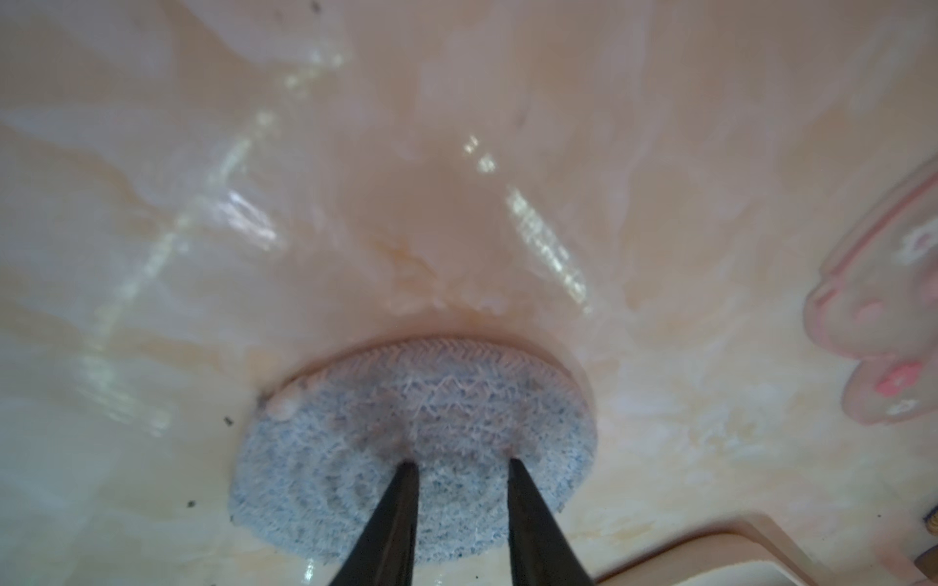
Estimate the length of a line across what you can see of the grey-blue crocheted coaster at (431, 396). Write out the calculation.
Physical size: about 10.5 cm
Edges: (240, 447), (595, 453)
Apparent size = sqrt((595 - 240)^2 + (453 - 447)^2) = 355 px
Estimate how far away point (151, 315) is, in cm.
6.4
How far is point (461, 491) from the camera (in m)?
0.10
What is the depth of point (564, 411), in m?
0.10
